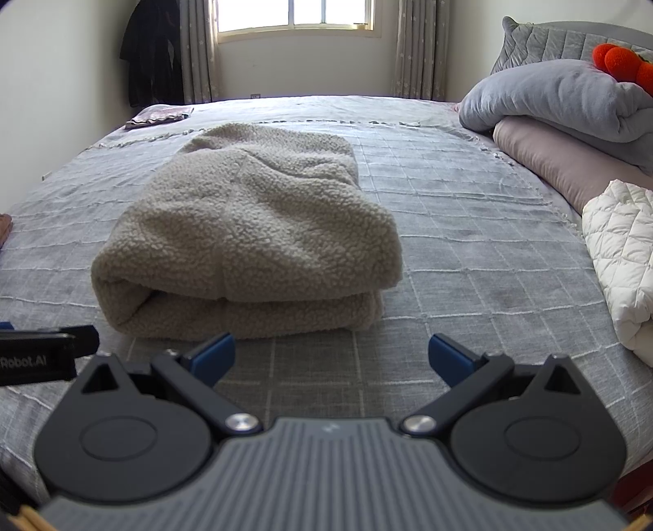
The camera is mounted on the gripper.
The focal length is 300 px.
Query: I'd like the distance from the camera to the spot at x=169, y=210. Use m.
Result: 0.215 m
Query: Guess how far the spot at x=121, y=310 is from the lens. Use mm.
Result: 218 mm
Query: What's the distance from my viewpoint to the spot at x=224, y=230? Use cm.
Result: 21.2 cm
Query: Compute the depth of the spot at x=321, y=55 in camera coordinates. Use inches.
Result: 83.1 in
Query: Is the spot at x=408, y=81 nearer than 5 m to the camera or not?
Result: yes
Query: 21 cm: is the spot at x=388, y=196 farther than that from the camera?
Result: yes
